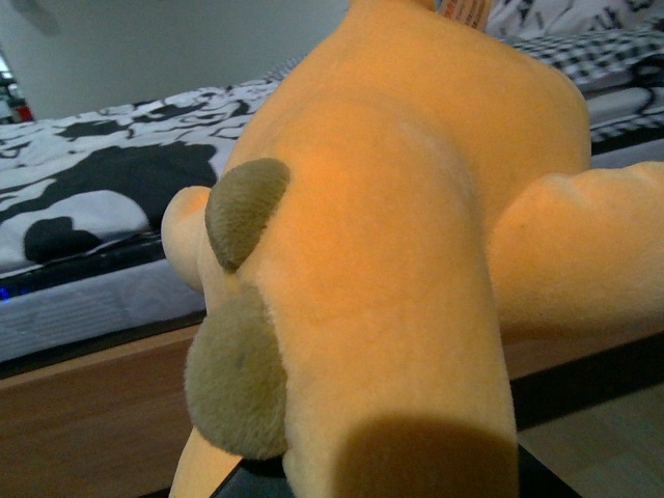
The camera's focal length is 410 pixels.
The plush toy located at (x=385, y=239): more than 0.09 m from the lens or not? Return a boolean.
false
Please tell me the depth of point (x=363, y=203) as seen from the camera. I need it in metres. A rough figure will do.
0.07 m
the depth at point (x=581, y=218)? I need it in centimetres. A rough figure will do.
9 cm
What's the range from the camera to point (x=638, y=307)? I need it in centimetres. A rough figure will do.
9 cm
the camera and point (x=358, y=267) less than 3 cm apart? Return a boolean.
false
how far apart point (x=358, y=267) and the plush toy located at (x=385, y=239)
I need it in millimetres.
6 mm
